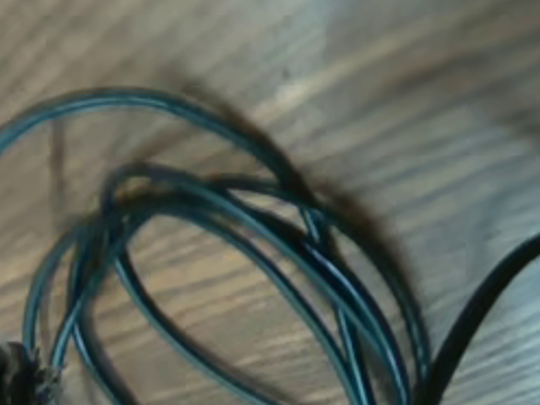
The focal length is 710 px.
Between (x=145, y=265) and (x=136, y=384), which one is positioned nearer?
(x=145, y=265)

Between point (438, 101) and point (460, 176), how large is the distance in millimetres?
21

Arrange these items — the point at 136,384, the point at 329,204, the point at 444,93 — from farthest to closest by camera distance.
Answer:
1. the point at 136,384
2. the point at 329,204
3. the point at 444,93

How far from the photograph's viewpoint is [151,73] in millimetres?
205

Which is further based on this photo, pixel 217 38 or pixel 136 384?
pixel 136 384

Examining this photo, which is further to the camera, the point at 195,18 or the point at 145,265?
the point at 145,265

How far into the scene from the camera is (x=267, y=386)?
0.24 m

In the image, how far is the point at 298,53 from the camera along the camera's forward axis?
18.7 centimetres

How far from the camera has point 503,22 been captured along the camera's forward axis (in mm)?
165

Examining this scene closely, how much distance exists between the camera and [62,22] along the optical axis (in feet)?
0.68

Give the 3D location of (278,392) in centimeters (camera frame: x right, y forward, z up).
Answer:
(0.4, 24.4, -6.2)

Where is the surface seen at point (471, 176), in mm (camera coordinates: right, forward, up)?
(54, 185, 7)

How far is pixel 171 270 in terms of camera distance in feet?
0.77

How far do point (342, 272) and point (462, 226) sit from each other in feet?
0.13

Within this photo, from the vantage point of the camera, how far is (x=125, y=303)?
249 mm

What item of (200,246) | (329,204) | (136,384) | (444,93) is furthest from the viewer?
(136,384)

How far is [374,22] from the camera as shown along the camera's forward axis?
0.18 metres

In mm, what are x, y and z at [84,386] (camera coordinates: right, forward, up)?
(-68, 275, -67)

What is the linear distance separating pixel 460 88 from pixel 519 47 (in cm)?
1.8

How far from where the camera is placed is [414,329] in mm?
211

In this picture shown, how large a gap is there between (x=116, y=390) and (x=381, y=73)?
0.16 metres

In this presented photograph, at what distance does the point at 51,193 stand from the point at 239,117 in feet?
0.25

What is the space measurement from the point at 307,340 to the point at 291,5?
10.6cm
